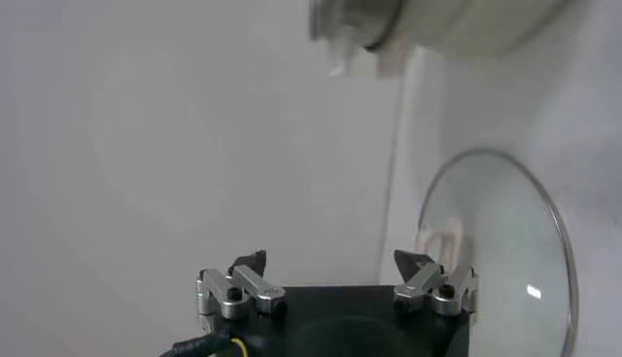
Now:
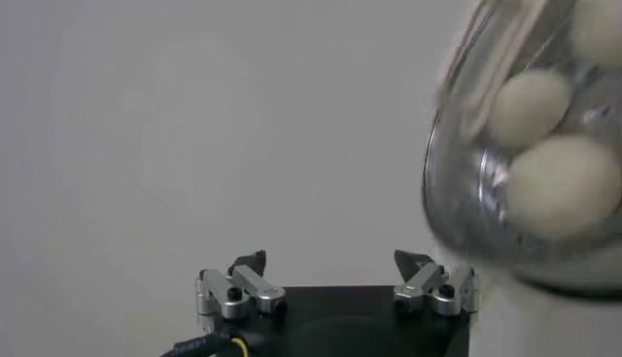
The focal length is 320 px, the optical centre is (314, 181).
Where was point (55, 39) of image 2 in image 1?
out of view
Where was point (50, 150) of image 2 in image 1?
out of view
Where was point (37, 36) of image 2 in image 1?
out of view
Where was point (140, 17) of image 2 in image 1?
out of view
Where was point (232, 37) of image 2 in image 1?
out of view
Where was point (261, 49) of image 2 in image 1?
out of view
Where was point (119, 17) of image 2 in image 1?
out of view
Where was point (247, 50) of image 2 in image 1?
out of view
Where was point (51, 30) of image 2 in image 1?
out of view
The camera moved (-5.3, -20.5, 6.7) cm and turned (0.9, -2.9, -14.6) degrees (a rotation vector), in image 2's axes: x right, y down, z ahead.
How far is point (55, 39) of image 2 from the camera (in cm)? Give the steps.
Match in image 1: out of view, so can't triangulate
Depth by eye ≈ 47.8 cm
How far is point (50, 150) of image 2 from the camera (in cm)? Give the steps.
Match in image 1: out of view, so can't triangulate
Depth by eye ≈ 48.1 cm
